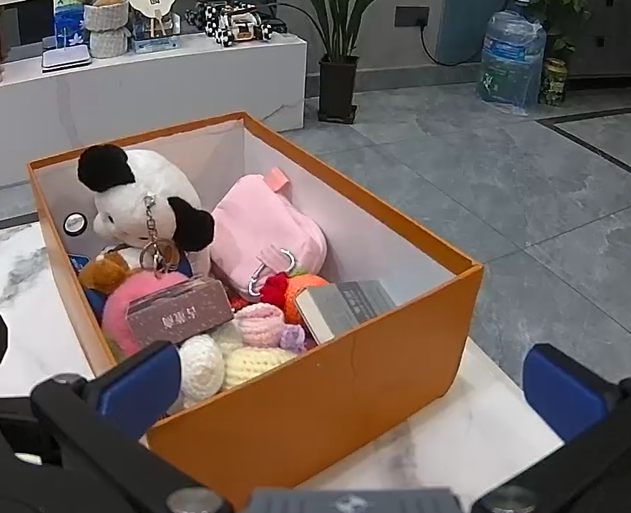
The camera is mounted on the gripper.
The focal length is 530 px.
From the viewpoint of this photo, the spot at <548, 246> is 1.26 m away.
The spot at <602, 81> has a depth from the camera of 2.62 m.
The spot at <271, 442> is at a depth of 0.27 m.
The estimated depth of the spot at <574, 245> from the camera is 1.27 m.
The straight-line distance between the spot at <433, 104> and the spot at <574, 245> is 0.99 m.
